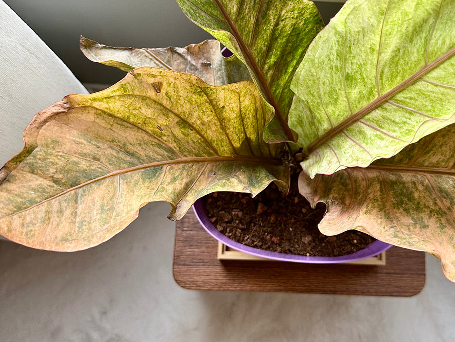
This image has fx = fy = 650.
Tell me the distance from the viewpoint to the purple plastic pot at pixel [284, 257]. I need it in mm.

Estimated at 689 millimeters.

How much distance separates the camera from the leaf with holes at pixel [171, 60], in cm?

That's 71.6 centimeters.

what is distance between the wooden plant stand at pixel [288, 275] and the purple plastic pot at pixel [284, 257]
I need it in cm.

Straight line: 13.0 centimeters.

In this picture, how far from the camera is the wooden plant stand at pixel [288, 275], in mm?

810 millimeters.

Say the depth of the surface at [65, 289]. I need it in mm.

About 1087 millimeters from the camera.

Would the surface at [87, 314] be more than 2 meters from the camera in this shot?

No.

